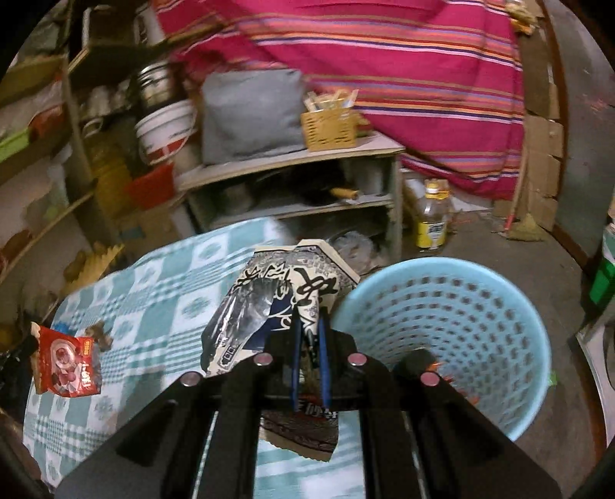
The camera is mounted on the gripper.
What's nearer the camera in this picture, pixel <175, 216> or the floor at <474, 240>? pixel <175, 216>
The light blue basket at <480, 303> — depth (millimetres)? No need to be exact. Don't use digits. two hundred fifty-four millimetres
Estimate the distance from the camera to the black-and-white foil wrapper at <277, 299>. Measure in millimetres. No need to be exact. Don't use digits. one hundred twenty-seven millimetres
